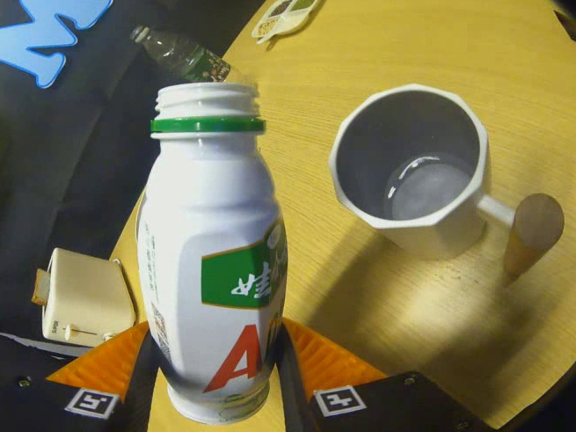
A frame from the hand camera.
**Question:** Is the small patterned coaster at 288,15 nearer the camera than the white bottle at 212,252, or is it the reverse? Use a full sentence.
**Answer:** Between the small patterned coaster at 288,15 and the white bottle at 212,252, the one that comes first in depth is the white bottle.

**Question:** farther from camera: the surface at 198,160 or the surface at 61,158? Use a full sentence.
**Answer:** Of the pair the surface at 198,160 and the surface at 61,158, the one farther out is the surface at 61,158.

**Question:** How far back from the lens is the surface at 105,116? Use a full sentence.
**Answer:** The distance from the camera to the surface at 105,116 comes out to 57.1 centimeters.

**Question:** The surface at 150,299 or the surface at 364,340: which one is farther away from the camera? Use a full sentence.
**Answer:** Of the surface at 150,299 and the surface at 364,340, the one farther from the camera is the surface at 364,340.

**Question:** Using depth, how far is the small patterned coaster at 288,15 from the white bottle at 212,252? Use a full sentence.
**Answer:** A string stretched from the small patterned coaster at 288,15 to the white bottle at 212,252 would measure 62.7 centimeters.

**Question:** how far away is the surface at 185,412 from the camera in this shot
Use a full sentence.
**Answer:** The depth of the surface at 185,412 is 11.5 centimeters.

